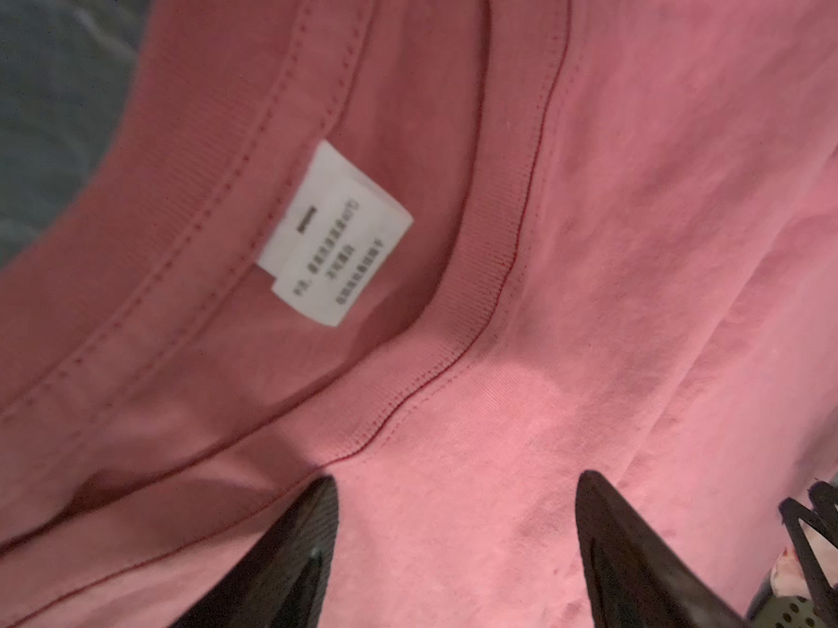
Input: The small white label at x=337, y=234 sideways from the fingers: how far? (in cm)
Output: 2.4 to the left
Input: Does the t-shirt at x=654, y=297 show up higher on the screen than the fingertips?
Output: yes
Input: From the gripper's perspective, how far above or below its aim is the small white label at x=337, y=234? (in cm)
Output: 6.6 up
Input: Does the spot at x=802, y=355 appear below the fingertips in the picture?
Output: no
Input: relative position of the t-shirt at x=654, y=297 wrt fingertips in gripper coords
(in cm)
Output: 6.2 to the right / 4.0 up / 3.4 forward
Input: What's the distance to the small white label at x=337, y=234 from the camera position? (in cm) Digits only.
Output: 7.3
